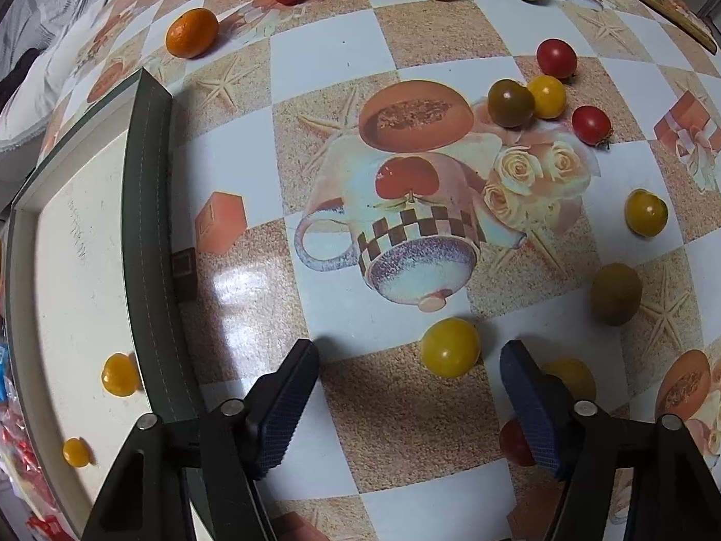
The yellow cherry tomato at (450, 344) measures 2.1 cm across.
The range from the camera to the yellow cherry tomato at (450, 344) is 10.5 cm.
